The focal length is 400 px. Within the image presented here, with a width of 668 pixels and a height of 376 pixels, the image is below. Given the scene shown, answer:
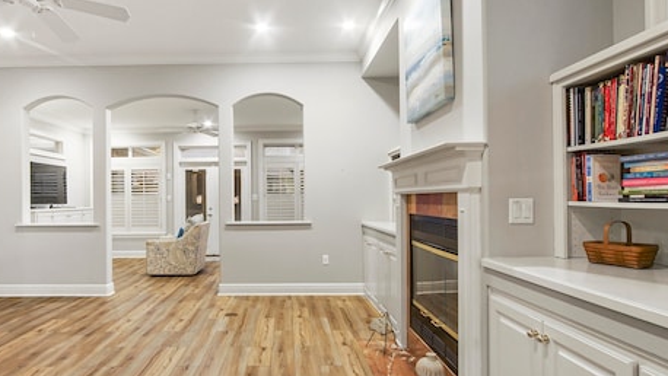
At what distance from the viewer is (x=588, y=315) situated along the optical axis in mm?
1377

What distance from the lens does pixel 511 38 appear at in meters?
1.97

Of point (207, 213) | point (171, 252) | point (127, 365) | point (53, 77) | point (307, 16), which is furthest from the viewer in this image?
point (207, 213)

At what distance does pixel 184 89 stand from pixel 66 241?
92.0 inches

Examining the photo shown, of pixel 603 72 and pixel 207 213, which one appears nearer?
pixel 603 72

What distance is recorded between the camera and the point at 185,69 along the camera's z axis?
4.72m

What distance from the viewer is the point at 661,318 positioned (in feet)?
3.63

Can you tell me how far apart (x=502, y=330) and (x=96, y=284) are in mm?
4526

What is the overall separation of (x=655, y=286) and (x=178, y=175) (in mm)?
8136

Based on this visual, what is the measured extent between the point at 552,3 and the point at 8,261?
5793mm

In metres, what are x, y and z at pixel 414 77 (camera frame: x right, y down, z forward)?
(0.51, -0.72, 2.70)

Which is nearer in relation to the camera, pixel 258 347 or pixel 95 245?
pixel 258 347

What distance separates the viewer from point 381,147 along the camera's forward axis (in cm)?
494

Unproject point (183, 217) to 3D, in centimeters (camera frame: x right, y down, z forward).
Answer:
(-324, 63, 821)

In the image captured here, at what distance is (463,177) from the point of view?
204 cm

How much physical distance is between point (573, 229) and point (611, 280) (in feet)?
1.67

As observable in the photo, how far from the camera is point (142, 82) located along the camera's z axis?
15.3 feet

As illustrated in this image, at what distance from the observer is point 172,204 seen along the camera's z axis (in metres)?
8.19

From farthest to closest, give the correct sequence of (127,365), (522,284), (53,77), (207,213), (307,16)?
(207,213)
(53,77)
(307,16)
(127,365)
(522,284)

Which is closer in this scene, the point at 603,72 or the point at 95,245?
the point at 603,72

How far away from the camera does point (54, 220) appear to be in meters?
6.37

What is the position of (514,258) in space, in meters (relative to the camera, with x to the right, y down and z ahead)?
(0.79, 0.32, 1.92)

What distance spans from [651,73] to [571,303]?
0.87m
